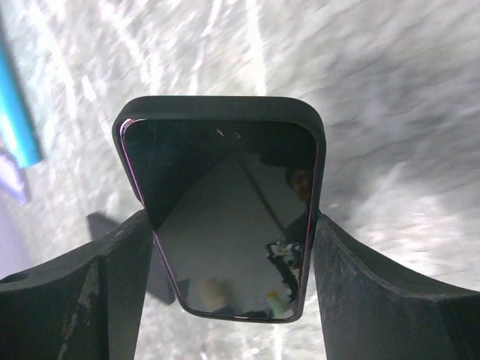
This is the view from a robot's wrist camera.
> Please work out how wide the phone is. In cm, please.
7.3
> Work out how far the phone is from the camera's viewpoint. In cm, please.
11.7
